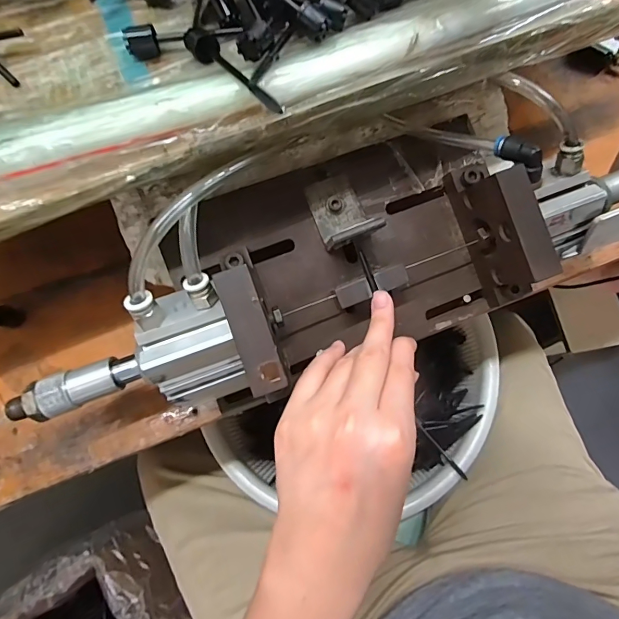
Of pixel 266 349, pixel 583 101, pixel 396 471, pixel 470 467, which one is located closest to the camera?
pixel 396 471

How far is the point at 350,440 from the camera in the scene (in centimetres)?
19.6

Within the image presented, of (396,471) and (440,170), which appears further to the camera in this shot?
(440,170)

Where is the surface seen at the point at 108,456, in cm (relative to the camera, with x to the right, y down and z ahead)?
(-13.9, 10.1, 31.8)

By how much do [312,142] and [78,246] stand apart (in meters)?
0.216

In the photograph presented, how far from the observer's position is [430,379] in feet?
1.646

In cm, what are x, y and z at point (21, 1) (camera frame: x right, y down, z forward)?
(-17.1, -18.5, 24.7)

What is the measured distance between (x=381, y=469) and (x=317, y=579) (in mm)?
60

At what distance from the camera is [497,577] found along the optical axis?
354 mm

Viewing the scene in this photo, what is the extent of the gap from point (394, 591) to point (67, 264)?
0.400m

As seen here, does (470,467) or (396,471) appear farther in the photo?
(470,467)

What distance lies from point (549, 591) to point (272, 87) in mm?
424

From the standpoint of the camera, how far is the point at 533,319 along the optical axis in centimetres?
86.9

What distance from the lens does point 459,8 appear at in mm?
211

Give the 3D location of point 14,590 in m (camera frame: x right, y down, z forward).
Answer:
(-0.336, 0.320, 0.544)

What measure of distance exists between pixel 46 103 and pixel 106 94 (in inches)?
1.23

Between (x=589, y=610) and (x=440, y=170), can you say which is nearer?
(x=440, y=170)

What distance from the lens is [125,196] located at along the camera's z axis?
0.304m

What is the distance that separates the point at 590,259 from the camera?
0.331 metres

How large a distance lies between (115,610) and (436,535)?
0.379 meters

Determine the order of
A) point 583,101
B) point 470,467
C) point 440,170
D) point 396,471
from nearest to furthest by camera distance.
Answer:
1. point 396,471
2. point 440,170
3. point 583,101
4. point 470,467

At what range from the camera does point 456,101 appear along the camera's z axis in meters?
0.315

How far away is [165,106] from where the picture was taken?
20.2 centimetres
